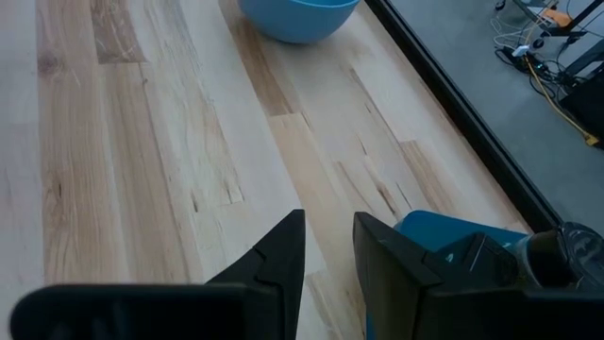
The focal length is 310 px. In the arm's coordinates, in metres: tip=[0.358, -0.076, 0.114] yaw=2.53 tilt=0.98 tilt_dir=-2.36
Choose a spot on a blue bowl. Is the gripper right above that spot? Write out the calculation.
Blue bowl: at (298, 22)
Where the gripper would land: (269, 300)
Error right in the picture ~ 0.003 m
Error up in the picture ~ 0.251 m
Picture right, in the arm's axes = (cos(yaw), sin(yaw)) = (cos(2.53), sin(2.53)) = (-0.819, 0.574)
Picture up, in the arm's axes = (-sin(yaw), cos(yaw)) = (-0.574, -0.819)
Move = error right * picture right + error up * picture up = 0.003 * (-0.819, 0.574) + 0.251 * (-0.574, -0.819) = (-0.147, -0.204) m
Goal = tip + move = (0.358, -0.076) + (-0.147, -0.204) = (0.211, -0.280) m
Length of the move = sqrt((-0.147)**2 + (-0.204)**2) = 0.251 m
Lined up (within 0.02 m)? 0.251 >= 0.02, so no
